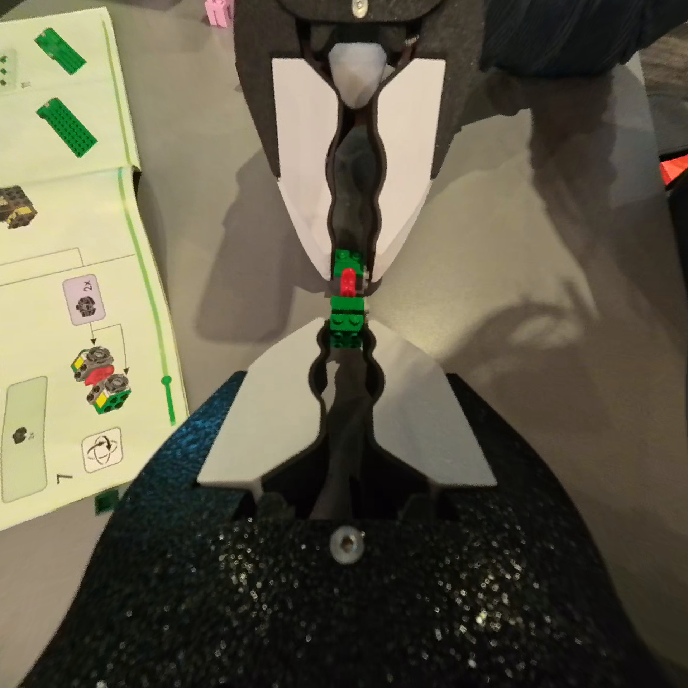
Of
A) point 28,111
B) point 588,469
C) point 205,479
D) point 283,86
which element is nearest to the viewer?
point 205,479

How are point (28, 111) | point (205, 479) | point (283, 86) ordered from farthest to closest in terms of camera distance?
1. point (28, 111)
2. point (283, 86)
3. point (205, 479)

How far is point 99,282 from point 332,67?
159 millimetres

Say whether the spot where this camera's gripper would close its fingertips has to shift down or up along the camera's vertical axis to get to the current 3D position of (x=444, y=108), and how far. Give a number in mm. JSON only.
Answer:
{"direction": "up", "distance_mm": 89}

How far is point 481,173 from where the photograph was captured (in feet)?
0.700

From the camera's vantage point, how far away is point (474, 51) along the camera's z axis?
0.112 metres

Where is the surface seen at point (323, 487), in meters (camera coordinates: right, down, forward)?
(-0.010, 0.066, 0.133)

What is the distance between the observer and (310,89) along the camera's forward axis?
117mm

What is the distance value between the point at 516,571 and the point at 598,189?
27.7 cm

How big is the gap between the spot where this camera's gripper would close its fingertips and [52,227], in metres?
0.169

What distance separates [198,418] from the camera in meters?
0.078

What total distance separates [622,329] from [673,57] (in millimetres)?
2745

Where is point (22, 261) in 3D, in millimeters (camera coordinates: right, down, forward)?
(-171, -44, 153)

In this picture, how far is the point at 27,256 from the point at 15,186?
4.7 centimetres

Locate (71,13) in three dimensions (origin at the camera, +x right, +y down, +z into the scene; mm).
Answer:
(-236, -286, 250)

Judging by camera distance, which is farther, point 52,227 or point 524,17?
point 524,17

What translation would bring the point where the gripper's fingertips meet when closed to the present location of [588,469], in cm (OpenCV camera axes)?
(12.0, 7.1, -0.2)

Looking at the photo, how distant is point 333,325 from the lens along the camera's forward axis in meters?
0.136

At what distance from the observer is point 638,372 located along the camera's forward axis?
0.163 meters

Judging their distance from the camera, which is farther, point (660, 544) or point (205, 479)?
point (660, 544)

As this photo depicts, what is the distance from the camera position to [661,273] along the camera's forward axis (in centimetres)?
18.9

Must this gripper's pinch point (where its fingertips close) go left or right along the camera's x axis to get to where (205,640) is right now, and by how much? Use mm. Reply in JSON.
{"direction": "left", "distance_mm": 19}

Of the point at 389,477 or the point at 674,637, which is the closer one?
the point at 389,477

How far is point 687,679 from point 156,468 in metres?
0.214

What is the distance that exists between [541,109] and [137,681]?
1.227 feet

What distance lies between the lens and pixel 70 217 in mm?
160

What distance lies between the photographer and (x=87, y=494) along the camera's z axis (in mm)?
126
